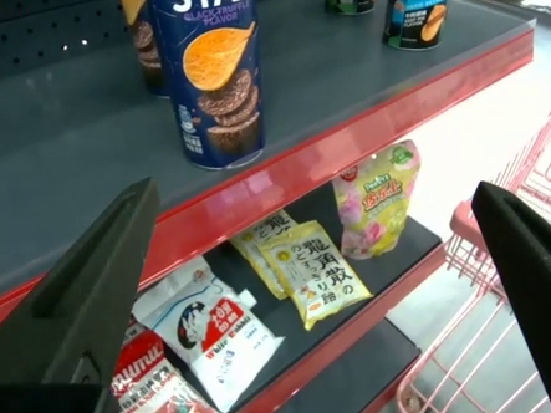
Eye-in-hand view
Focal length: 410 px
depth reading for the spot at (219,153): 11.9 inches.
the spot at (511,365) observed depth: 43.0 inches.
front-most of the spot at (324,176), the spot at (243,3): The spot at (243,3).
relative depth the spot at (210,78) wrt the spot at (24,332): 7.4 inches.
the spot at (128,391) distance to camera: 22.3 inches.
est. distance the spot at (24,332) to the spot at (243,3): 9.0 inches.
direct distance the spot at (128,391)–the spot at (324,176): 16.8 inches.
